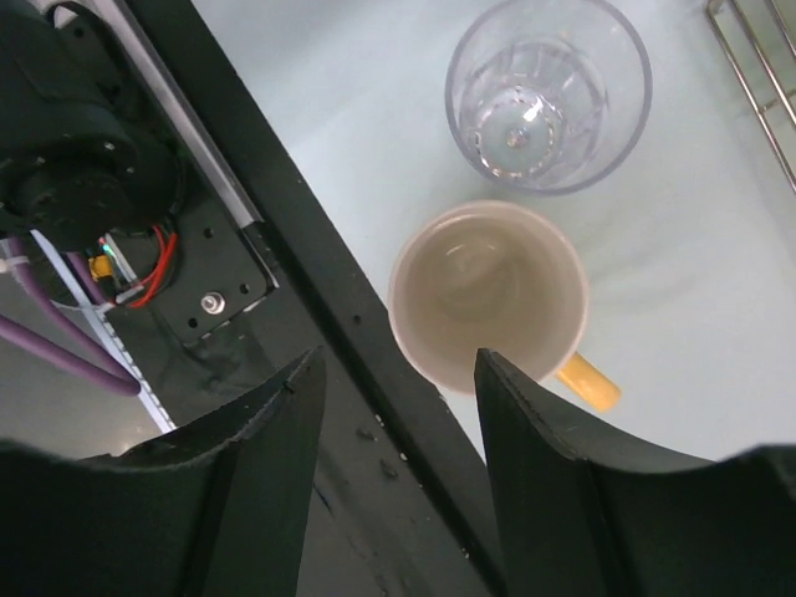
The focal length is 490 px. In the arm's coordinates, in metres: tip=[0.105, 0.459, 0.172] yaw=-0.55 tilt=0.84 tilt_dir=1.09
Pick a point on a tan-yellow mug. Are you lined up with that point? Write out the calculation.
Tan-yellow mug: at (490, 276)
Where the gripper would land if it went straight down: (412, 335)
Error right in the image ≈ 0.041 m
Error up in the image ≈ 0.024 m
Image right, in the arm's axes = (cos(yaw), sin(yaw)) = (cos(-0.55), sin(-0.55)) = (0.853, -0.523)
Image up, in the arm's axes = (-sin(yaw), cos(yaw)) = (0.523, 0.853)
Move = error right × image right + error up × image up = 0.041 × (0.853, -0.523) + 0.024 × (0.523, 0.853) = (0.048, -0.001) m
Goal = tip + move = (0.105, 0.459) + (0.048, -0.001) = (0.153, 0.458) m
Length of the move = √(0.048² + (-0.001)²) = 0.048 m
Lined up (within 0.02 m)? 0.048 ≥ 0.02, so no
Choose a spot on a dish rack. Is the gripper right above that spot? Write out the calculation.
Dish rack: at (766, 62)
Where the gripper would land if it went straight down: (412, 335)
Error right in the image ≈ 0.189 m
Error up in the image ≈ 0.139 m
Image right, in the arm's axes = (cos(yaw), sin(yaw)) = (cos(-0.55), sin(-0.55)) = (0.853, -0.523)
Image up, in the arm's axes = (-sin(yaw), cos(yaw)) = (0.523, 0.853)
Move = error right × image right + error up × image up = 0.189 × (0.853, -0.523) + 0.139 × (0.523, 0.853) = (0.234, 0.020) m
Goal = tip + move = (0.105, 0.459) + (0.234, 0.020) = (0.339, 0.479) m
Length of the move = √(0.234² + 0.020²) = 0.235 m
Lined up (within 0.02 m)? 0.235 ≥ 0.02, so no
